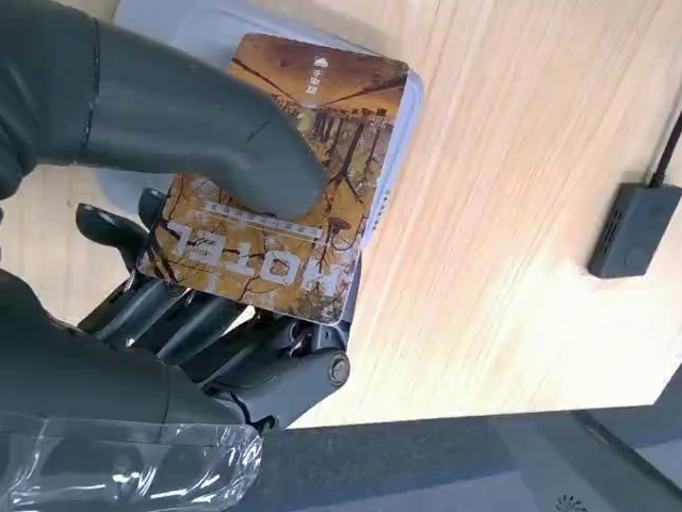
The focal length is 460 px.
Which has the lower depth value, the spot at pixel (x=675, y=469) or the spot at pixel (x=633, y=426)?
spot at pixel (x=633, y=426)
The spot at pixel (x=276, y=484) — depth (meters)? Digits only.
1.49
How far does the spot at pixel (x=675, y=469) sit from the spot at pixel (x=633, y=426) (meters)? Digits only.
0.83
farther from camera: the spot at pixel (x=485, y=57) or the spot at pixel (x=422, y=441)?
spot at pixel (x=422, y=441)
